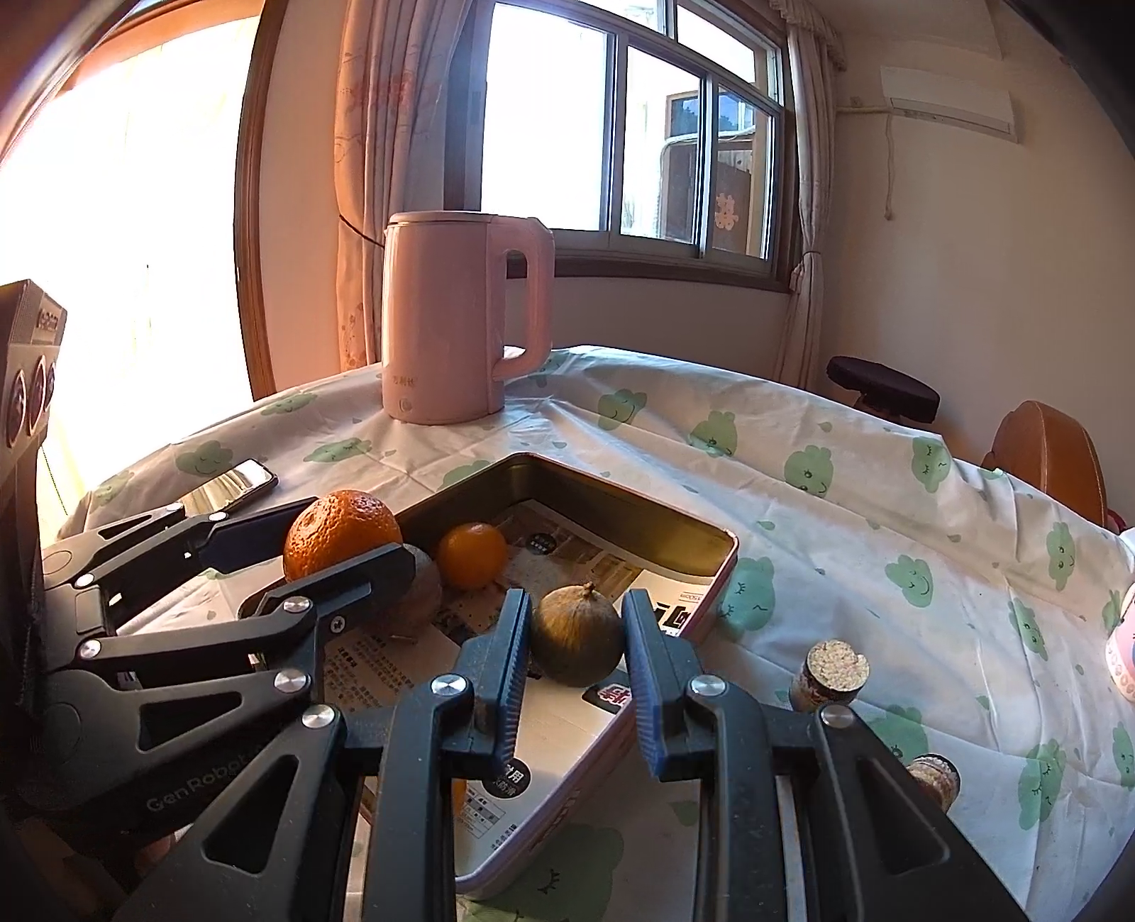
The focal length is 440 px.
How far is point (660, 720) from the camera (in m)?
0.071
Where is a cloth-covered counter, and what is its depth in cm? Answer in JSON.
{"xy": [852, 511], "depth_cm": 30.6}
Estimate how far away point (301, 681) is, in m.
0.068
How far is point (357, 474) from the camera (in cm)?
33.1
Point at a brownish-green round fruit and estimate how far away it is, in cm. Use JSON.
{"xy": [577, 633], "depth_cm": 10.4}
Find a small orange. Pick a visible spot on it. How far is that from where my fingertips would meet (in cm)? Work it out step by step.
Where the fingertips would meet: at (575, 608), depth: about 12.9 cm
Small orange: at (472, 555), depth: about 21.6 cm
Ahead = object depth - fingertip depth = 21.6 - 12.9 = 8.7 cm
Right of the fingertips: about -5.2 cm
Down from the fingertips: about -0.3 cm
Total distance = sqrt(ahead^2 + right^2 + down^2) = sqrt(8.7^2 + (-5.2)^2 + (-0.3)^2) = 10.1 cm
